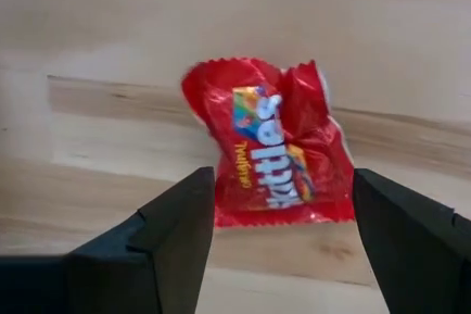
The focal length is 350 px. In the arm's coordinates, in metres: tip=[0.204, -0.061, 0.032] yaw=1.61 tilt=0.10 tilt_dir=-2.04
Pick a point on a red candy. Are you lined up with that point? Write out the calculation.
Red candy: at (284, 173)
Going straight down, the gripper lands at: (285, 158)
Offset right in the picture ≈ 0.000 m
Offset up in the picture ≈ -0.006 m
Picture right, in the arm's axes = (cos(yaw), sin(yaw)) = (cos(1.61), sin(1.61)) = (-0.039, 0.999)
Picture up, in the arm's axes = (-sin(yaw), cos(yaw)) = (-0.999, -0.039)
Move = offset right × picture right + offset up × picture up = 0.000 × (-0.039, 0.999) + (-0.006) × (-0.999, -0.039) = (0.006, 0.000) m
New position = tip + move = (0.204, -0.061) + (0.006, 0.000) = (0.210, -0.061) m
Length of the move = √(0.006² + 0.000²) = 0.006 m
Lined up (within 0.02 m)? 0.006 < 0.02, so yes
